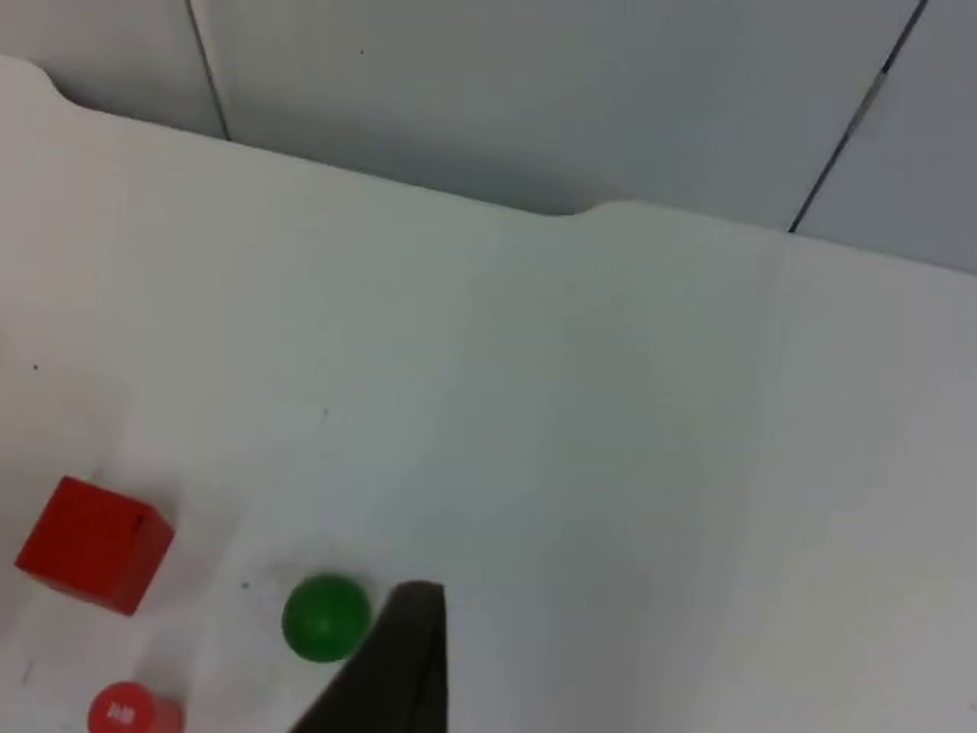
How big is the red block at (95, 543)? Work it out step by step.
True size ≈ 6.3 cm
Edge pixels: (41, 516), (154, 573)
Size in pixels = √((154 − 41)² + (573 − 516)²) = 127 px
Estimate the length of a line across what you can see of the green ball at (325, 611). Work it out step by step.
True size ≈ 4.2 cm
Edge pixels: (325, 574), (325, 661)
Size in pixels = 661 − 574 = 87 px
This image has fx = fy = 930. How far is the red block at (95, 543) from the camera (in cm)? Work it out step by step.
Depth = focal length × true size ÷ size in pixels = 930 × 6.3 ÷ 127 = 46.1 cm
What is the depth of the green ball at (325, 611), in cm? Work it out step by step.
Depth = focal length × true size ÷ size in pixels = 930 × 4.2 ÷ 87 = 44.9 cm
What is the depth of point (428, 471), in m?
0.541
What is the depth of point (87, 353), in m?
0.562
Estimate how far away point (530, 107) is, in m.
0.587
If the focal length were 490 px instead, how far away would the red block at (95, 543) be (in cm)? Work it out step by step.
Depth = focal length × true size ÷ size in pixels = 490 × 6.3 ÷ 127 = 24.3 cm
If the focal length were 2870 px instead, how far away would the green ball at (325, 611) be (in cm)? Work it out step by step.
Depth = focal length × true size ÷ size in pixels = 2870 × 4.2 ÷ 87 = 138.6 cm
